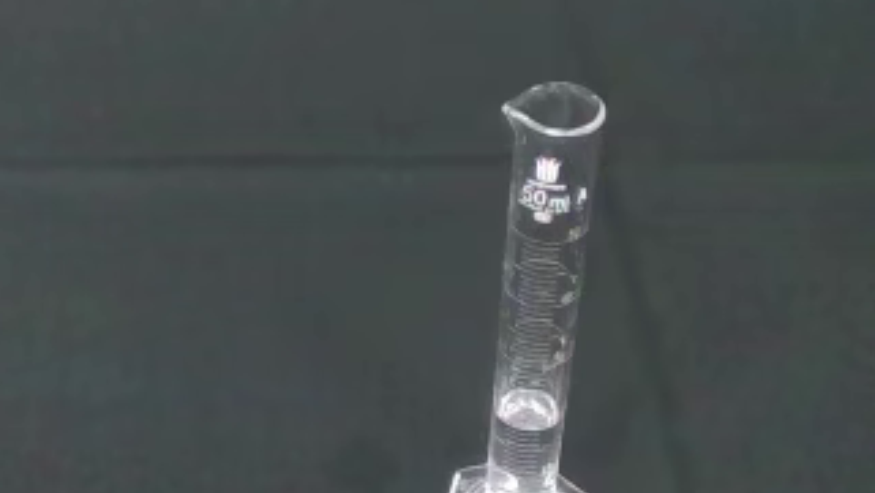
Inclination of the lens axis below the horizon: 41 deg
